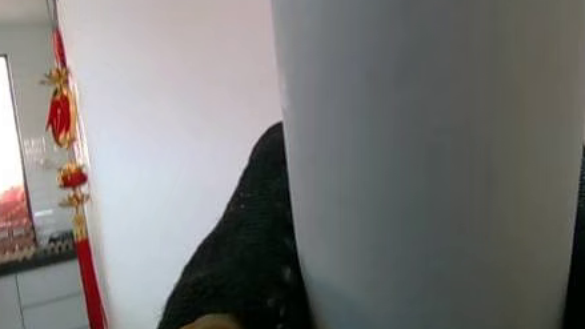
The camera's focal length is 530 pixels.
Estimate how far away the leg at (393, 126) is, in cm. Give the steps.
Actual size ~ 3.3 cm
Opposite edges: (284, 126), (583, 126)
Size in the image = 583 - 284 = 299 px
Distance = focal length * actual size / size in the image = 530 * 3.3 / 299 = 5.8 cm
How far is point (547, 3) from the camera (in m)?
0.062
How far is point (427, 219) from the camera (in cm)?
5.4
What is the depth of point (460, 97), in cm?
5.4
